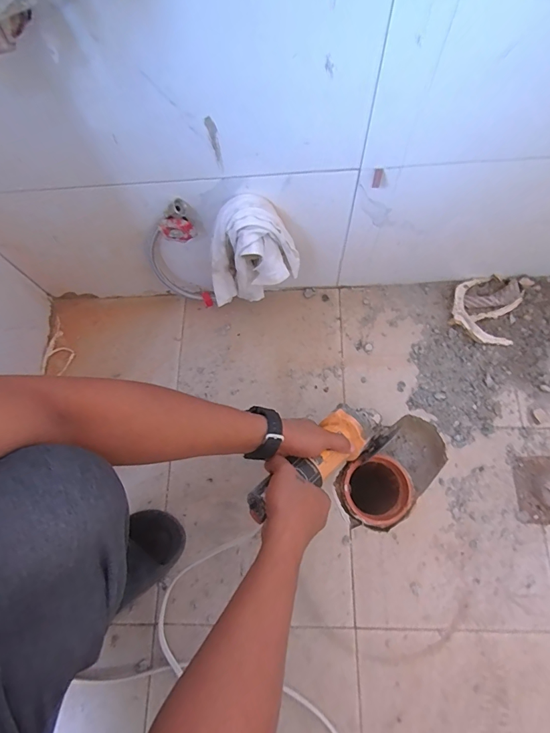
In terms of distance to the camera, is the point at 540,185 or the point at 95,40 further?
the point at 540,185

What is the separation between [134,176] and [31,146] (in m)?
0.112

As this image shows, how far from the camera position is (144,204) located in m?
0.537

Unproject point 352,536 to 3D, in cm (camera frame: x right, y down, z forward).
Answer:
(12.5, 27.2, 61.3)

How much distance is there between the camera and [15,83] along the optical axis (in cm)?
36.1

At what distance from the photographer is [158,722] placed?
0.293 meters

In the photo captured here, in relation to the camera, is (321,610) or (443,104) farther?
(321,610)

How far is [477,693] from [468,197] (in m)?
0.703

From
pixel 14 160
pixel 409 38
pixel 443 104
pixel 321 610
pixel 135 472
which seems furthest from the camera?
pixel 135 472

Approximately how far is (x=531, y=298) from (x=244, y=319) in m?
0.545

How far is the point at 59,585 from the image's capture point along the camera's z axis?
0.797 feet

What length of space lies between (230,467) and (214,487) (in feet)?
0.140

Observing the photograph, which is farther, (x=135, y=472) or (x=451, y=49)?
(x=135, y=472)

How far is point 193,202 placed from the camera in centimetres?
53.2

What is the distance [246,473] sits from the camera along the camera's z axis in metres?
0.650

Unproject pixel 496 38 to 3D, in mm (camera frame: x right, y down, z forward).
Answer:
(201, -298, 349)

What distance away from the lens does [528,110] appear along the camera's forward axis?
418 millimetres

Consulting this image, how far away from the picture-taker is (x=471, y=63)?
0.367 metres

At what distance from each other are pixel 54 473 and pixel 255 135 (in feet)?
1.314

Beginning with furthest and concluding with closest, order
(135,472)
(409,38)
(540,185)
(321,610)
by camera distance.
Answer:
(135,472), (321,610), (540,185), (409,38)

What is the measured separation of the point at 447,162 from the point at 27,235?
625mm

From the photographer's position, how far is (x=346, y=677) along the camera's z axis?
1.806ft

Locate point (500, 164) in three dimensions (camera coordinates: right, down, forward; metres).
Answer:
(0.285, -0.255, 0.483)
